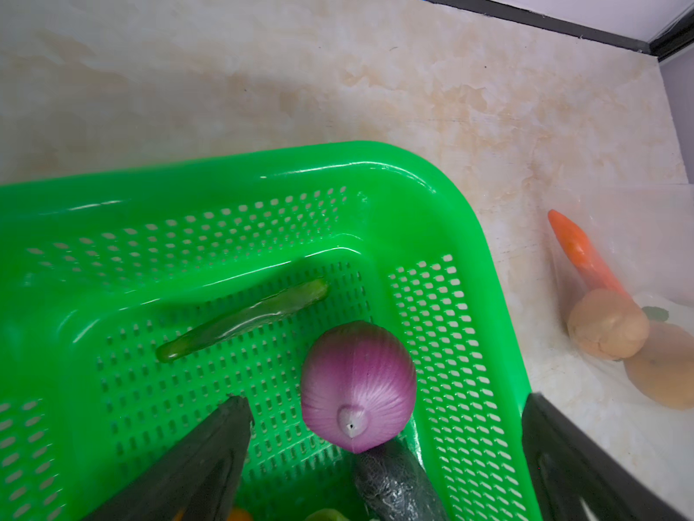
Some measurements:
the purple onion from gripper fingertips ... 70 millimetres.
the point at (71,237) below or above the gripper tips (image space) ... Above.
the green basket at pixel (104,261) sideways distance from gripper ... Left by 126 millimetres.
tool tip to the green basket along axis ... 56 millimetres.
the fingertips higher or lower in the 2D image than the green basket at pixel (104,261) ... Lower.
